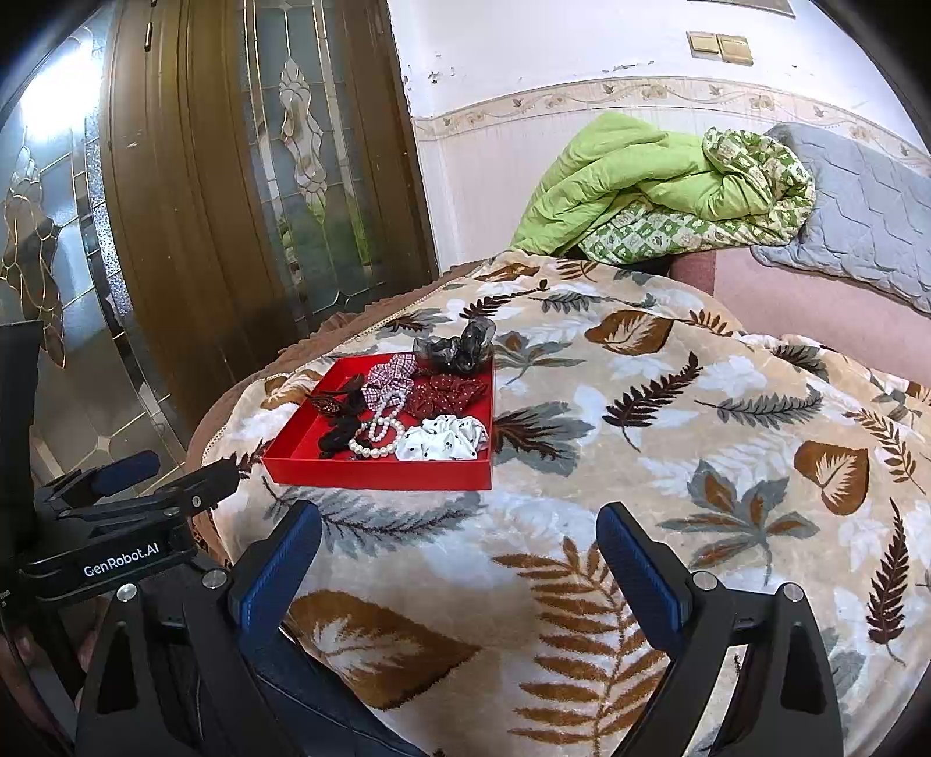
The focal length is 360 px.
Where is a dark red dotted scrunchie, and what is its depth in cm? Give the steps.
Location: (446, 393)
Edges: (406, 400), (485, 389)
Apparent span = √((485 − 406)² + (400 − 389)²) = 80 px
Actual span ≈ 9.3 cm
Depth = focal length × actual span ÷ apparent span = 360 × 9.3 ÷ 80 = 41.9 cm
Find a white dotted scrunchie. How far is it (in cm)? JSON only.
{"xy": [443, 438], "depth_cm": 30.5}
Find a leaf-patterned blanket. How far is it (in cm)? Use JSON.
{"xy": [670, 437], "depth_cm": 34.0}
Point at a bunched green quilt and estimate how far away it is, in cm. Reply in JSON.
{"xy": [658, 180], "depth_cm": 55.2}
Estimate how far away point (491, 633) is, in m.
0.205
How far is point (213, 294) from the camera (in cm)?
73.1
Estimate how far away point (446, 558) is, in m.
0.258
